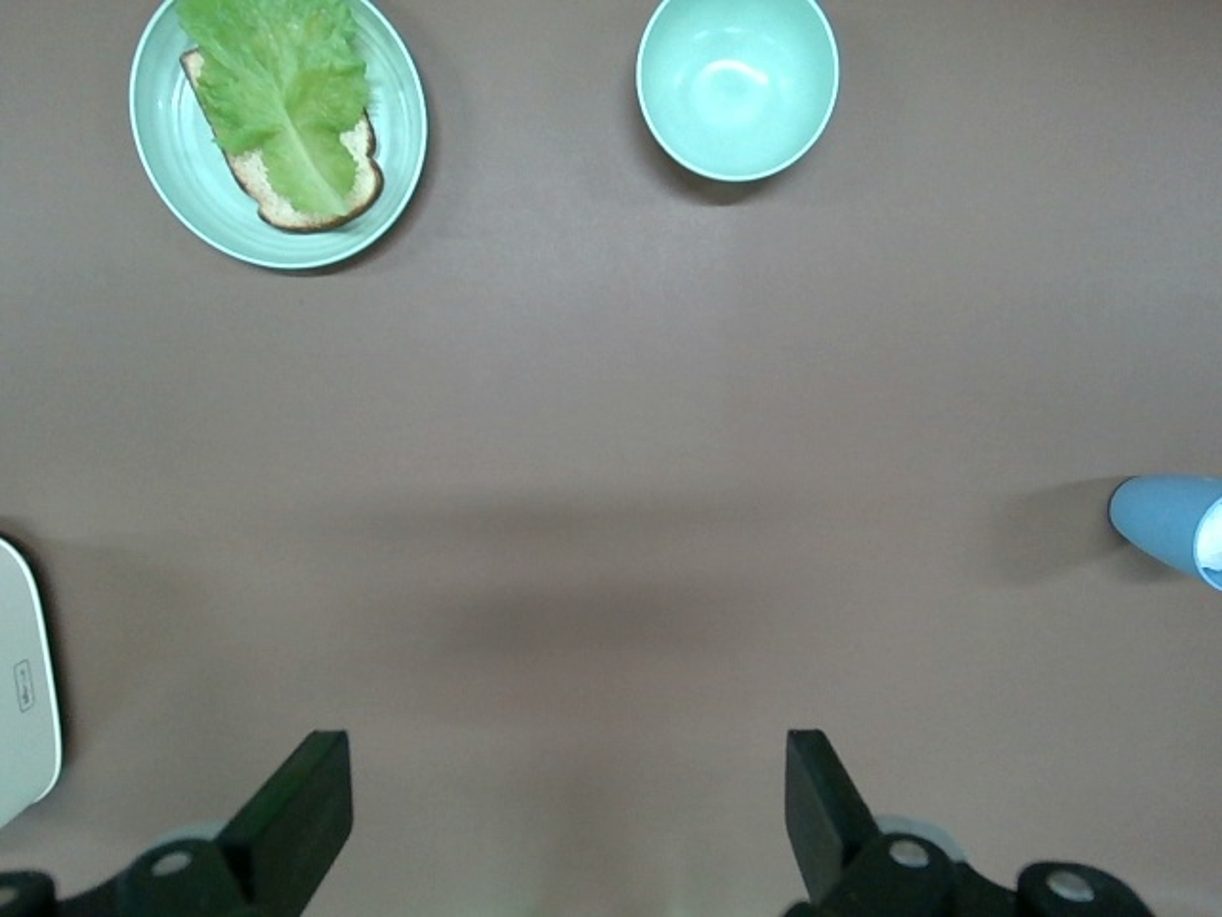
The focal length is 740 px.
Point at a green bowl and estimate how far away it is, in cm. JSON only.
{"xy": [739, 86], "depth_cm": 53.3}
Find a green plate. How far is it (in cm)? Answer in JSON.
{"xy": [174, 182], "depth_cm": 52.0}
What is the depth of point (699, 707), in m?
0.625
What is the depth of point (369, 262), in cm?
55.0
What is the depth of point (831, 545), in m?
0.606
